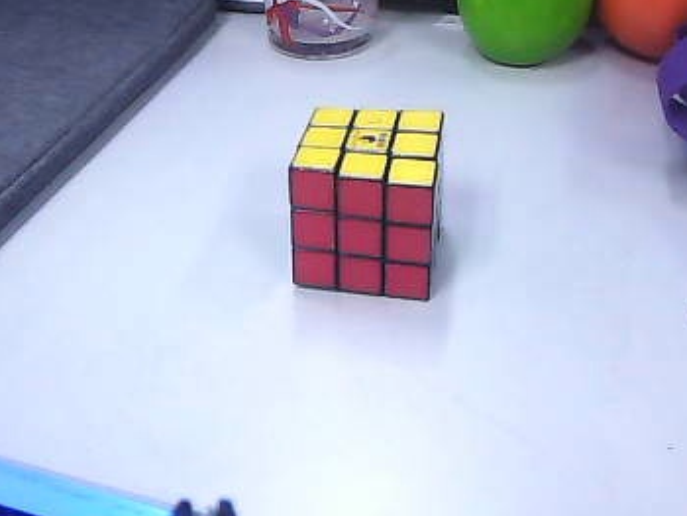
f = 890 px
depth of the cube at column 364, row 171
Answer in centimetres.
33.9cm

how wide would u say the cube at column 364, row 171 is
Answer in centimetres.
5.7cm

